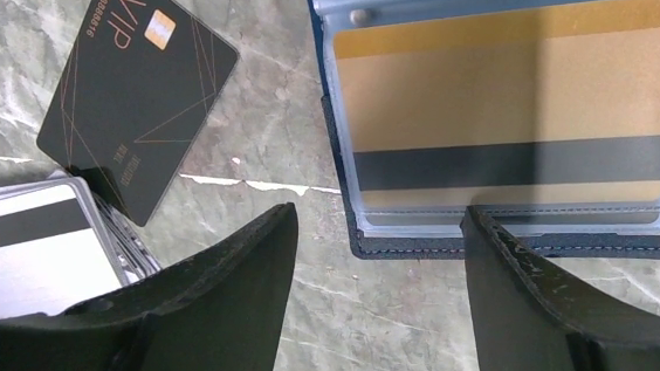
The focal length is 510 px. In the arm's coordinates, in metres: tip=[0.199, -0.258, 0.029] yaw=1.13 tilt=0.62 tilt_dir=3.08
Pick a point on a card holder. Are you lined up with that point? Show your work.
Card holder: pixel (458, 6)
Going straight down, the gripper lands at: (387, 207)
Error right in the image ≈ 0.020 m
Error up in the image ≈ 0.060 m
Image right, in the arm's axes = (cos(yaw), sin(yaw)) = (cos(1.13), sin(1.13)) = (0.427, 0.904)
Image up, in the arm's axes = (-sin(yaw), cos(yaw)) = (-0.904, 0.427)
Move = error right · image right + error up · image up = 0.020 · (0.427, 0.904) + 0.060 · (-0.904, 0.427) = (-0.046, 0.044) m
Goal = tip + move = (0.199, -0.258) + (-0.046, 0.044) = (0.153, -0.214) m
Length of the move = √((-0.046)² + 0.044²) = 0.064 m
Lined up (within 0.02 m)? 0.064 ≥ 0.02, so no
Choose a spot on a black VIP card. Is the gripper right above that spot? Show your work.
Black VIP card: pixel (151, 62)
Going straight down, the gripper lands at: (387, 207)
Error right in the image ≈ -0.086 m
Error up in the image ≈ 0.040 m
Image right, in the arm's axes = (cos(yaw), sin(yaw)) = (cos(1.13), sin(1.13)) = (0.427, 0.904)
Image up, in the arm's axes = (-sin(yaw), cos(yaw)) = (-0.904, 0.427)
Move = error right · image right + error up · image up = -0.086 · (0.427, 0.904) + 0.040 · (-0.904, 0.427) = (-0.073, -0.061) m
Goal = tip + move = (0.199, -0.258) + (-0.073, -0.061) = (0.126, -0.319) m
Length of the move = √((-0.073)² + (-0.061)²) = 0.095 m
Lined up (within 0.02 m)? 0.095 ≥ 0.02, so no
